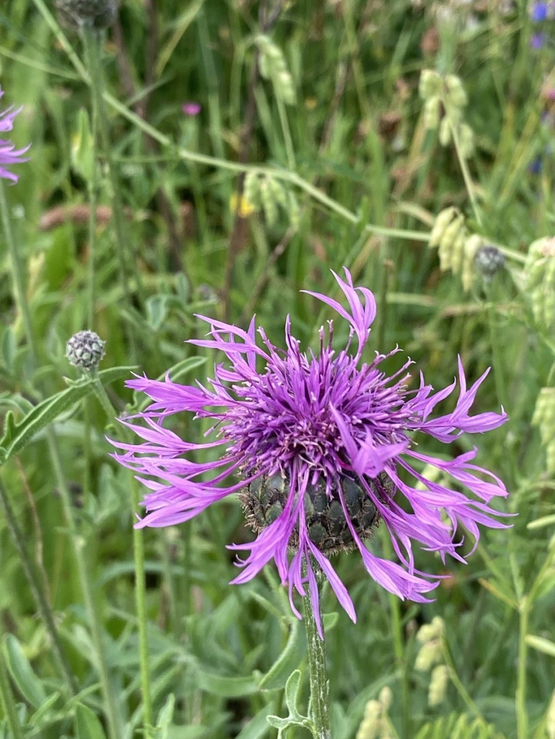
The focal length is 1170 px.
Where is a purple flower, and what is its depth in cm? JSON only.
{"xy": [320, 455], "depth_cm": 18.2}
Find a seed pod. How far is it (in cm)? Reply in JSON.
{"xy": [451, 242], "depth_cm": 25.0}
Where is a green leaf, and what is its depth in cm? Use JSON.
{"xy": [83, 148], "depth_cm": 26.6}
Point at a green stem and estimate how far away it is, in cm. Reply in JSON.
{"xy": [137, 568], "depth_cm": 20.5}
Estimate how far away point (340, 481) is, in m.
0.181
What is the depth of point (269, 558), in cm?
17.4
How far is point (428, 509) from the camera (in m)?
0.188
